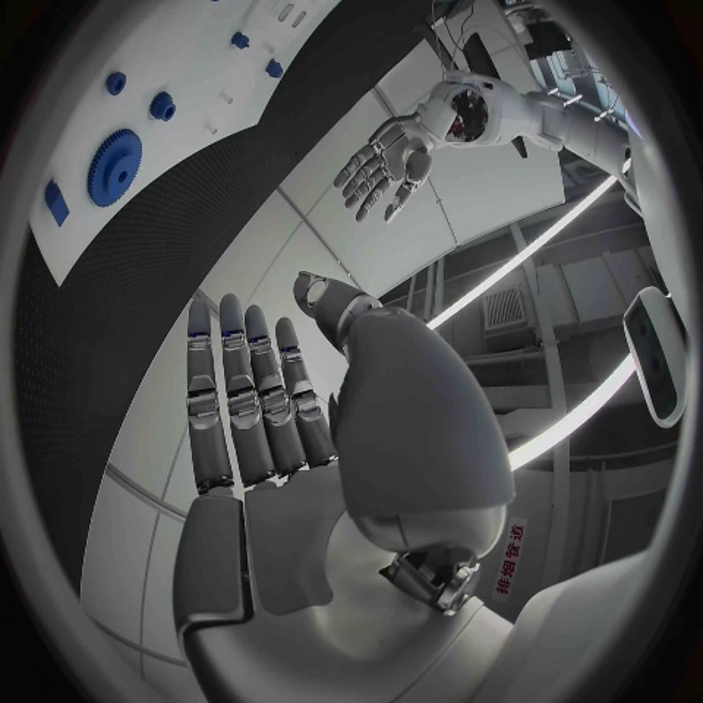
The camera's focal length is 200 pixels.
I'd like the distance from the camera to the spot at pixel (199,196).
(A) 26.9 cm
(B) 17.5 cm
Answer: A
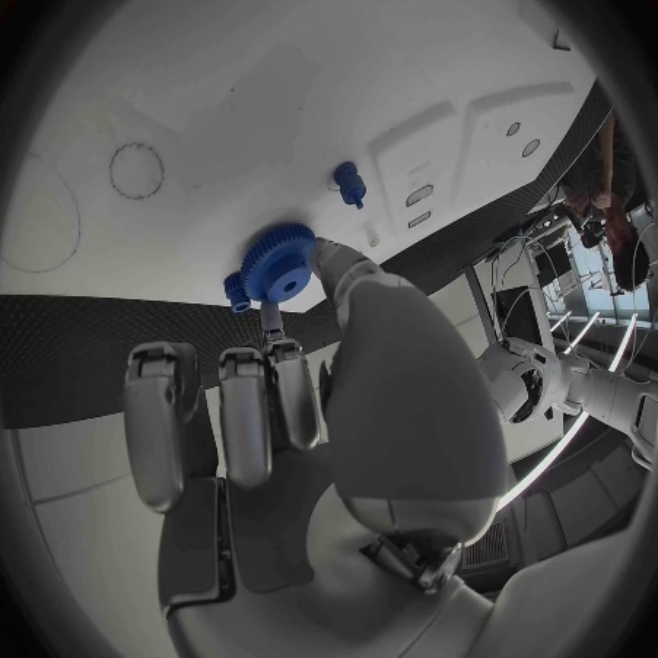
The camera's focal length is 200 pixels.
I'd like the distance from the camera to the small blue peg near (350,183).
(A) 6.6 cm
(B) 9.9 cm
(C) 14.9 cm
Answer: B
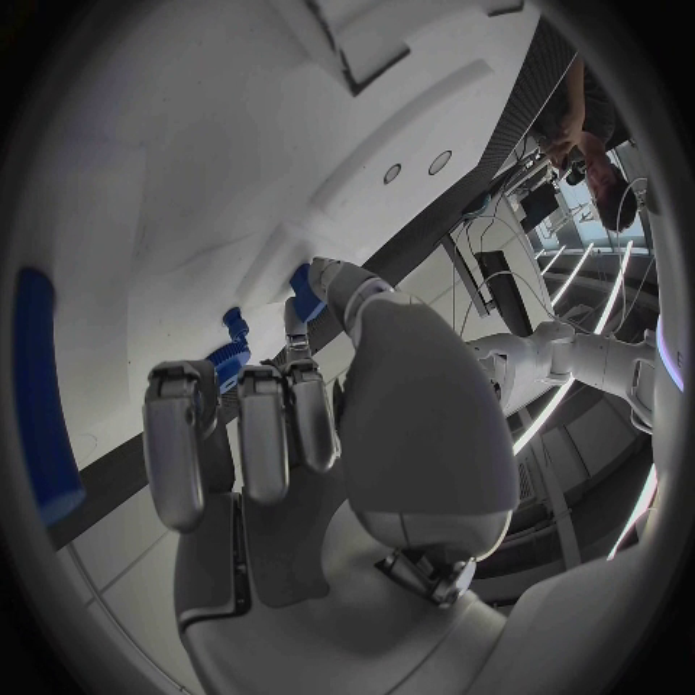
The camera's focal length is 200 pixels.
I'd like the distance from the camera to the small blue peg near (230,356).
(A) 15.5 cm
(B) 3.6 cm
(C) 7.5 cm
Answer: A
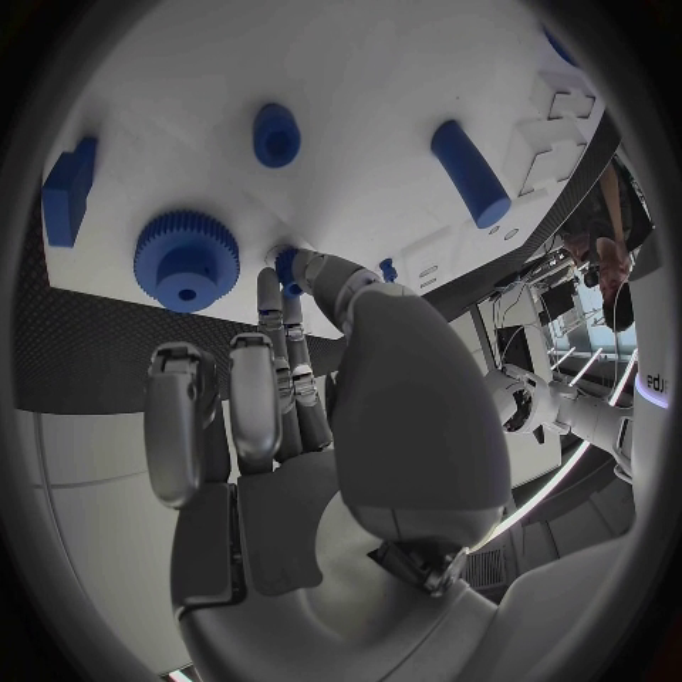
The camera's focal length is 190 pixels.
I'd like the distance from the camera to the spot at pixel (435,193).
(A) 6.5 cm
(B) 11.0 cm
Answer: B
